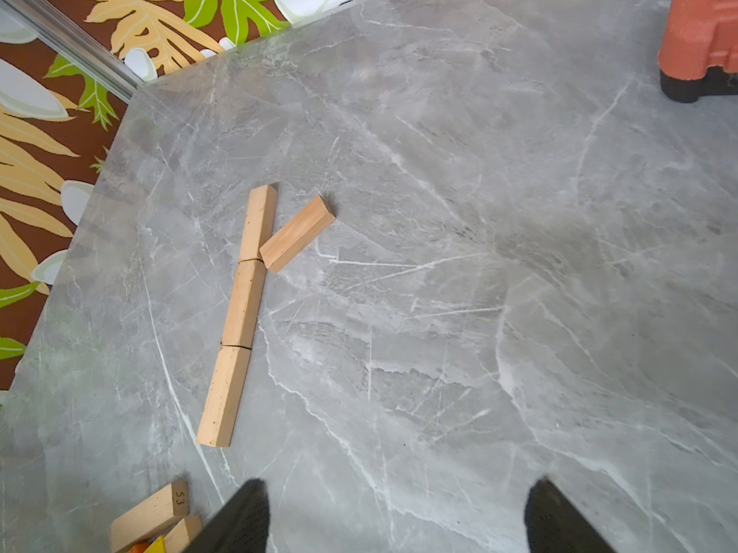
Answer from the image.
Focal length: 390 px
How far forward of the tool tip is the plain plank at (313, 218), along the tool axis?
(1) 27.0 centimeters
(2) 41.6 centimeters
(1) 27.0 centimeters
Does the plain plank at (313, 218) lie left or right of the jaws?
(1) right
(2) left
(2) left
Along the approach direction, how far is the angled block at (228, 378) past the fingertips?
(1) 6.3 centimeters
(2) 11.0 centimeters
(3) 19.5 centimeters
(4) 3.5 centimeters
(3) 19.5 centimeters
